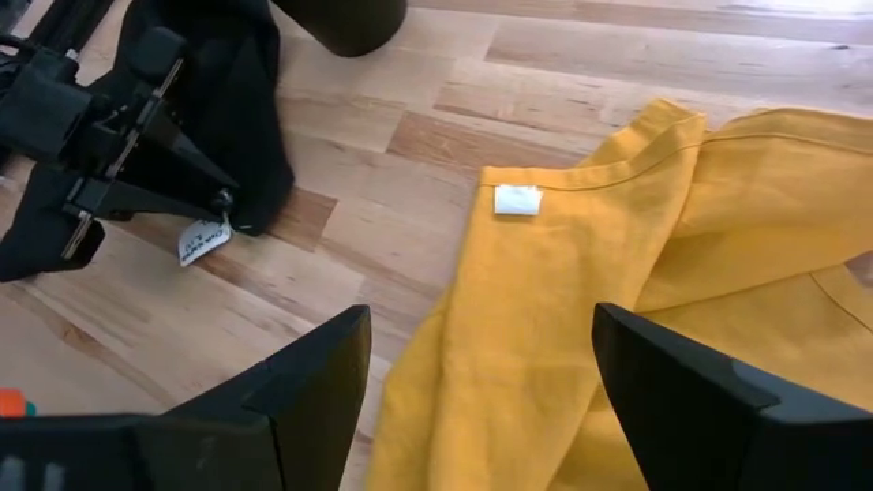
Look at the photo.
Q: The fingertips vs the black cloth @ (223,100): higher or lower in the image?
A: Lower
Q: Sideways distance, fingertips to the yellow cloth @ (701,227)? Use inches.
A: Right: 4.6 in
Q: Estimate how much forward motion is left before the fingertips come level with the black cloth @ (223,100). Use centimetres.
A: Around 31.1 cm
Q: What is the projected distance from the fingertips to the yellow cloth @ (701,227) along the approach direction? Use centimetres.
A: Around 11.3 cm
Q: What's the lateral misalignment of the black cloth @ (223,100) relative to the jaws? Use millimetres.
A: Left: 206 mm
